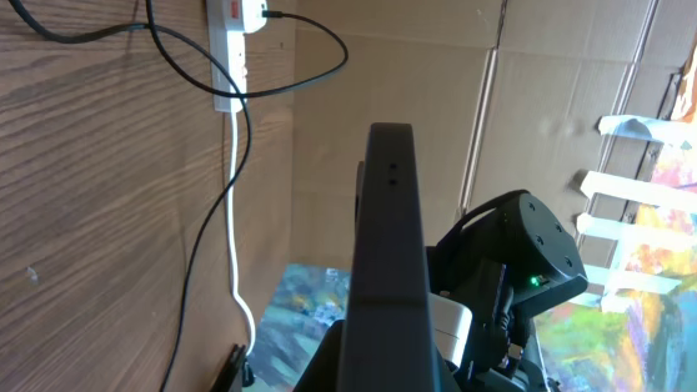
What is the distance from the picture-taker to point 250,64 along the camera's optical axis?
0.635 m

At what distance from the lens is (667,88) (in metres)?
0.852

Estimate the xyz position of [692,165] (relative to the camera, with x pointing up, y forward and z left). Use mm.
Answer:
(72, 911, -809)

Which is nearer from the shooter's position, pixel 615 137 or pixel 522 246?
pixel 522 246

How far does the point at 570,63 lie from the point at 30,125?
0.932 m

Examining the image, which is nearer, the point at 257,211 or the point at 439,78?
the point at 257,211

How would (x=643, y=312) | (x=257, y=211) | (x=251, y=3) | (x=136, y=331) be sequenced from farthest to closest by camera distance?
(x=643, y=312) > (x=257, y=211) > (x=251, y=3) > (x=136, y=331)

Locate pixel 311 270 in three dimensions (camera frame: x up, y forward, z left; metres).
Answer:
(-0.198, 1.088, 0.097)

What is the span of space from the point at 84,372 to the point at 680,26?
3.722ft

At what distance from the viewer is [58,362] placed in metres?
0.307

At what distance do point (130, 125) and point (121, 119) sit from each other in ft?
0.041

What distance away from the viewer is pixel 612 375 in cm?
115.7

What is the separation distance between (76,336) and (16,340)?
0.182 ft

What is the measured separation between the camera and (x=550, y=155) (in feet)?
3.050

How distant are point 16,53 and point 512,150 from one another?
2.948ft

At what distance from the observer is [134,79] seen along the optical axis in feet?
1.174

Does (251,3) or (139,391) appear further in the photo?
(251,3)

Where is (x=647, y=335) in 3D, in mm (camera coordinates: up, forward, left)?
(-394, 1099, -845)

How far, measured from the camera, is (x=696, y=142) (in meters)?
0.891

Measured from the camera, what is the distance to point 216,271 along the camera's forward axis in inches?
22.99

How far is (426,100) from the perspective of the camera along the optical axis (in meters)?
0.909

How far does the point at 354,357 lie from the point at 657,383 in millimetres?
1528

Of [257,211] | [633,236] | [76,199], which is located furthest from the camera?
[633,236]
